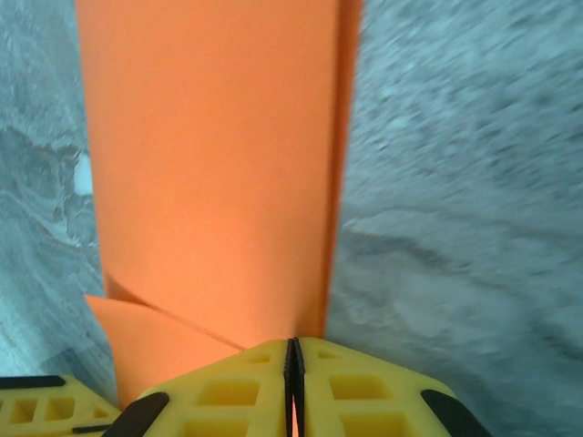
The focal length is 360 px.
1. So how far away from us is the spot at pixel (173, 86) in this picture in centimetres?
9.8 cm
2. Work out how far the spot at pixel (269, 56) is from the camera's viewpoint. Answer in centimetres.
7.9 cm
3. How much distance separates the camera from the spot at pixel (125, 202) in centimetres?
12.2 cm
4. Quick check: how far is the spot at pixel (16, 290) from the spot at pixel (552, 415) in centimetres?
25.1 cm
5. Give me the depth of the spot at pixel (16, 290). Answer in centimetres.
20.4 cm
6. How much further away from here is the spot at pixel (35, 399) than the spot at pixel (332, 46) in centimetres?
7.5 cm
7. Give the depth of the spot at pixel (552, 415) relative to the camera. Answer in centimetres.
6.5 cm
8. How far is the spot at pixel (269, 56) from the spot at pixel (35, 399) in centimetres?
16.5 cm
